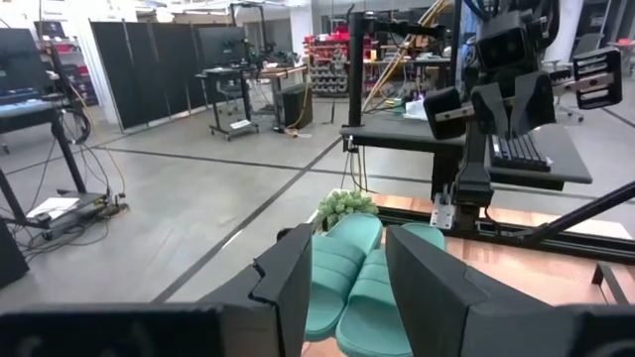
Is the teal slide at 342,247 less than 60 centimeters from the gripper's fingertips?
Yes
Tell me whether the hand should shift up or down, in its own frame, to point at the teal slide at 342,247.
Down
